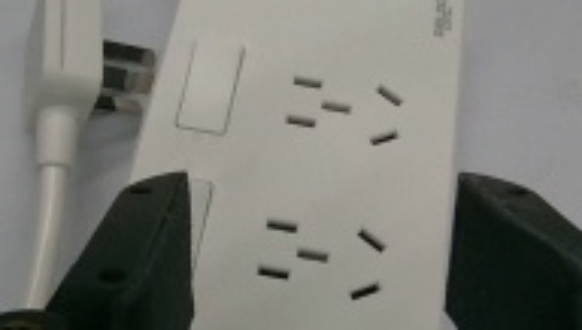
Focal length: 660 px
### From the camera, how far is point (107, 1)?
23 cm

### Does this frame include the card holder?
no

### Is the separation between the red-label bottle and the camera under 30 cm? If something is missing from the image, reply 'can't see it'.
can't see it

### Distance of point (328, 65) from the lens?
19 cm

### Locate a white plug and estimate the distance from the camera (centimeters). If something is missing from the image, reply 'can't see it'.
(65, 56), 18 cm

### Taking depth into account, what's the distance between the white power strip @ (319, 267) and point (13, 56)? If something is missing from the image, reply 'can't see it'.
12 cm

